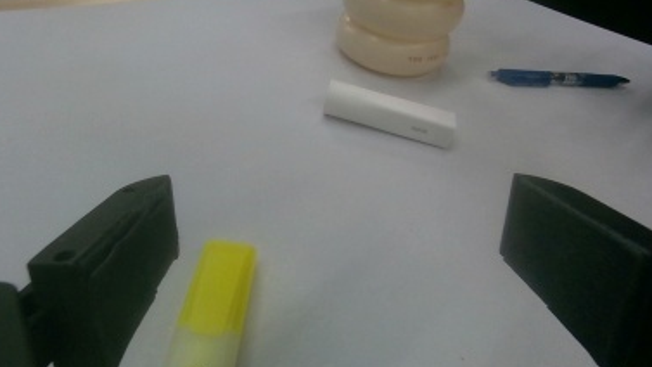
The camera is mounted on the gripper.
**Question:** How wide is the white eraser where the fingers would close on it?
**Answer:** About 0.9 inches.

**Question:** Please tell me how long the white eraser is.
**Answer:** About 3.4 inches.

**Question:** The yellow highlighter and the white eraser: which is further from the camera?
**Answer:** The white eraser.

